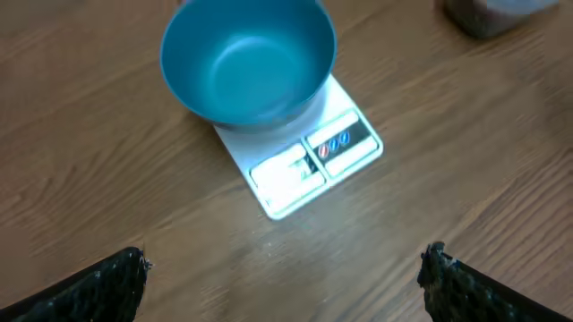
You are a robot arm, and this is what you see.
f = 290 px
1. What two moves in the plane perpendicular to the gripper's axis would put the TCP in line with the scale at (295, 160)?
right by 0.009 metres / down by 0.069 metres
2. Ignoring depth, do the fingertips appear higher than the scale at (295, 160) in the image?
no
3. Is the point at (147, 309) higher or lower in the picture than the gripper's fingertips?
lower
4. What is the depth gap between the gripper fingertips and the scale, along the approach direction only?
0.220 metres
